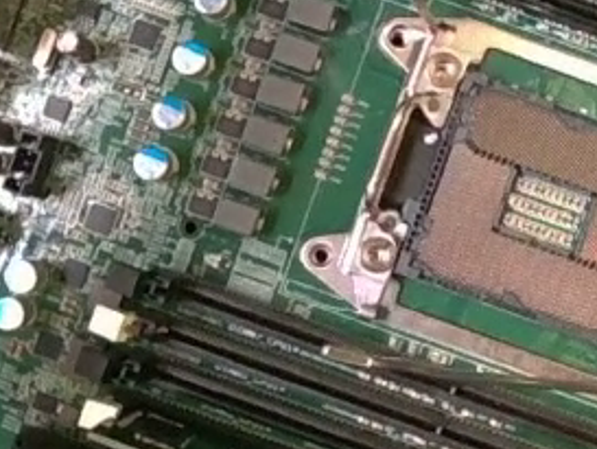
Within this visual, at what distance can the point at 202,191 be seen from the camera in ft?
0.697

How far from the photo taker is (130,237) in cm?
21.4

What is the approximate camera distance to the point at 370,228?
0.663ft

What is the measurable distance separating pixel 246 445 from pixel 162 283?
43 mm

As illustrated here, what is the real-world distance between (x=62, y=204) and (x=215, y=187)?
3.8cm

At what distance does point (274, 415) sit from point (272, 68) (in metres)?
0.083

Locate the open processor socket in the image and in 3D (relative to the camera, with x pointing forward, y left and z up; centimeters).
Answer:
(547, 209), at (20.4, -6.0, 0.4)

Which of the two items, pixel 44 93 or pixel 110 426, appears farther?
pixel 44 93

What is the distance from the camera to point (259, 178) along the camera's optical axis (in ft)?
0.670

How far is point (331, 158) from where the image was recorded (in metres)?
0.209

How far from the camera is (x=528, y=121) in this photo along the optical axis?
20.3cm

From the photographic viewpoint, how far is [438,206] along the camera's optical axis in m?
0.205

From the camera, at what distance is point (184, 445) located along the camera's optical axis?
0.193 meters

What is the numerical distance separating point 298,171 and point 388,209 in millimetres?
24

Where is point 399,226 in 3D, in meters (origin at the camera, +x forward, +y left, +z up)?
(0.206, -0.024, -0.001)

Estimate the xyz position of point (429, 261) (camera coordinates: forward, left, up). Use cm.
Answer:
(20.5, -3.2, -0.9)
